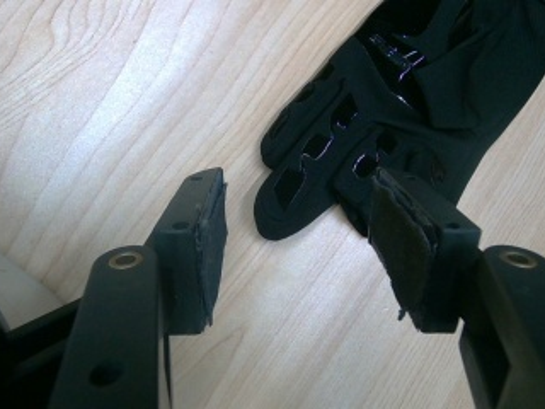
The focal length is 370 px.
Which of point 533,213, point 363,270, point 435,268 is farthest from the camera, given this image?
point 533,213

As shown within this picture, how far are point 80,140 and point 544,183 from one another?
25.0 cm

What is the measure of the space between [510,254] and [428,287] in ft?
0.055

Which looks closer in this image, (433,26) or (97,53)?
(97,53)

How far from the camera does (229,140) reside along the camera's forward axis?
0.180 m

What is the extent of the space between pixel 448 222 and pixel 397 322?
121 mm

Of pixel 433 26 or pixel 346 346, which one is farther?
pixel 433 26

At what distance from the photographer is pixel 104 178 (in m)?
0.165

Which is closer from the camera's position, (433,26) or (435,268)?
(435,268)

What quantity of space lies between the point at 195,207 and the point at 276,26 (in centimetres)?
14.3

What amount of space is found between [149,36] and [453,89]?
15.8 cm

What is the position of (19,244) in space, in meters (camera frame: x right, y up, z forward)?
(-0.105, -0.017, 0.153)

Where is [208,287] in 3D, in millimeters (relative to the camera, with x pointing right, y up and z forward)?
(-15, -20, 89)

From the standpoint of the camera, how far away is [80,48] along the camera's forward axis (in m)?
0.172

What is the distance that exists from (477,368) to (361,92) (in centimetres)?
14.5

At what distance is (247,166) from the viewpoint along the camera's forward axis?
18.0 centimetres

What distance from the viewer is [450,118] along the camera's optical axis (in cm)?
19.1

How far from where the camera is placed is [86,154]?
0.165 meters

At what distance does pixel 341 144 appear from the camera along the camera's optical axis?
175mm

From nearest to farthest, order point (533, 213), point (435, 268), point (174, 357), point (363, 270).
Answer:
point (435, 268) < point (174, 357) < point (363, 270) < point (533, 213)

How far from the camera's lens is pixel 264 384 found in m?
0.164

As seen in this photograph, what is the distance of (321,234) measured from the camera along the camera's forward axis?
0.181 meters

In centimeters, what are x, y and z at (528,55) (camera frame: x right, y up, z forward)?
(15.1, 8.8, 21.5)
